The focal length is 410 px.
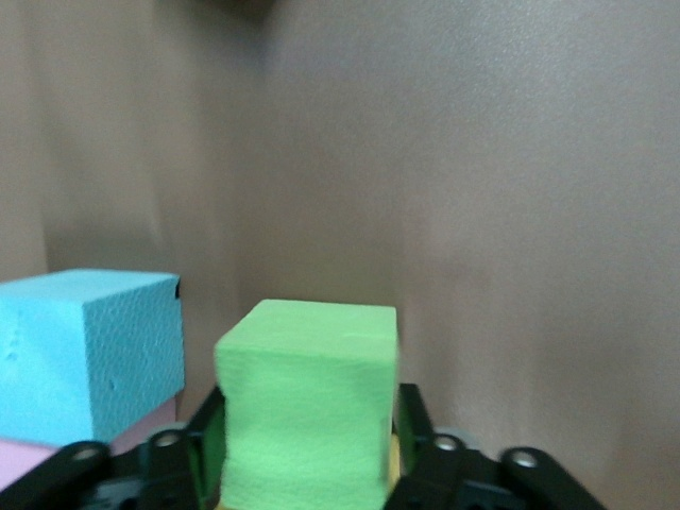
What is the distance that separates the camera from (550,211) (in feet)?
0.53

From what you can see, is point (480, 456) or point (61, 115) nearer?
point (480, 456)

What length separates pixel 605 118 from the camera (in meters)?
0.15

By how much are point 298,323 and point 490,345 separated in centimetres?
8.2

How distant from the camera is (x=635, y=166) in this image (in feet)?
0.50

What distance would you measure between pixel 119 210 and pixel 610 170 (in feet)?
0.71

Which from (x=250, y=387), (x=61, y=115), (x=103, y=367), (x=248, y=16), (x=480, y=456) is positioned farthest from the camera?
(x=61, y=115)

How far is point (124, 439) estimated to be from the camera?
17.3 centimetres

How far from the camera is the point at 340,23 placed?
0.551 ft

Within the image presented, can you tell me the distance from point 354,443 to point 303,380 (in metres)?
0.03

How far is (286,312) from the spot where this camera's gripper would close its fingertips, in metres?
0.04

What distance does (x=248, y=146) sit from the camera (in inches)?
7.21

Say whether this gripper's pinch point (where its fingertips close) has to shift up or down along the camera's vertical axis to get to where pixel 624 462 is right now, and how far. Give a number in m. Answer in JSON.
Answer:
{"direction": "down", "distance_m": 0.022}

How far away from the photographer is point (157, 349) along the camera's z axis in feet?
0.61

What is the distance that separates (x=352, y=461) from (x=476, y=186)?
113 millimetres

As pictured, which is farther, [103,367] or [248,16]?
[248,16]

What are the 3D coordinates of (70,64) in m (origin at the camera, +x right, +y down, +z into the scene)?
(-0.130, -0.093, 0.195)

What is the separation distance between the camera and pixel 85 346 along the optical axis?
14.6 cm

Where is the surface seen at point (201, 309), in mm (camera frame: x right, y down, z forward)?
(-69, 24, 200)

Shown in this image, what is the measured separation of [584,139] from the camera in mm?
156

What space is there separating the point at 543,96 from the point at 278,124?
107 mm

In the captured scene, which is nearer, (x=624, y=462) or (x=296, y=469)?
(x=296, y=469)

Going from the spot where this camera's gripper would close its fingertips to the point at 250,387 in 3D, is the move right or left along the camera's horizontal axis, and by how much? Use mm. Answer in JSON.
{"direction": "left", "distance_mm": 20}

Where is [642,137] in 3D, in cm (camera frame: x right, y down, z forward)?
(11.1, -4.5, 15.2)

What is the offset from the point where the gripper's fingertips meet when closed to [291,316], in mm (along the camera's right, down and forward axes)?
(-10, -40, 1)

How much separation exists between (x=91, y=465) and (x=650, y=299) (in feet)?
0.64

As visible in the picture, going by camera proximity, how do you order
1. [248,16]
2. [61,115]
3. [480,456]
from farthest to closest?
[61,115] → [248,16] → [480,456]
